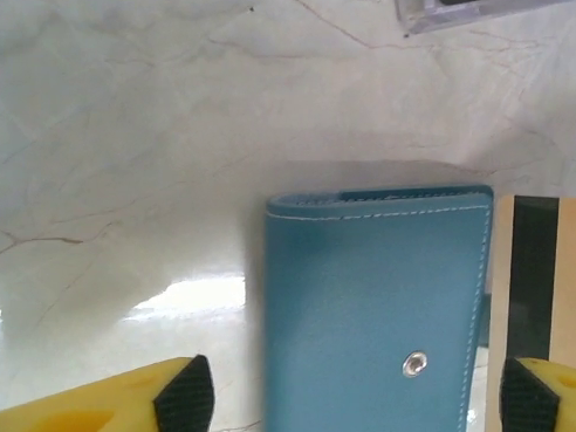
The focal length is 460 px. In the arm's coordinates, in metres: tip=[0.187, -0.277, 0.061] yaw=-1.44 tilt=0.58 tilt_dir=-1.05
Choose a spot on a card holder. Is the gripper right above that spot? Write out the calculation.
Card holder: pixel (376, 271)
Where the gripper would land: (288, 317)
Error right in the image ≈ 0.025 m
Error up in the image ≈ 0.010 m
Image right, in the arm's axes = (cos(yaw), sin(yaw)) = (cos(-1.44), sin(-1.44)) = (0.130, -0.991)
Image up, in the arm's axes = (-sin(yaw), cos(yaw)) = (0.991, 0.130)
Move = error right × image right + error up × image up = 0.025 × (0.130, -0.991) + 0.010 × (0.991, 0.130) = (0.013, -0.023) m
Target = tip + move = (0.187, -0.277) + (0.013, -0.023) = (0.200, -0.300) m
Distance to move = √(0.013² + (-0.023)²) = 0.026 m
Lined up (within 0.02 m)? 0.026 ≥ 0.02, so no
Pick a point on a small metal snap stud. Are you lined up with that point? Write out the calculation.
Small metal snap stud: pixel (415, 364)
Where the gripper would land: (288, 317)
Error right in the image ≈ 0.040 m
Error up in the image ≈ -0.025 m
Image right, in the arm's axes = (cos(yaw), sin(yaw)) = (cos(-1.44), sin(-1.44)) = (0.130, -0.991)
Image up, in the arm's axes = (-sin(yaw), cos(yaw)) = (0.991, 0.130)
Move = error right × image right + error up × image up = 0.040 × (0.130, -0.991) + (-0.025) × (0.991, 0.130) = (-0.020, -0.043) m
Target = tip + move = (0.187, -0.277) + (-0.020, -0.043) = (0.167, -0.320) m
Distance to move = √((-0.020)² + (-0.043)²) = 0.047 m
Lined up (within 0.02 m)? 0.047 ≥ 0.02, so no
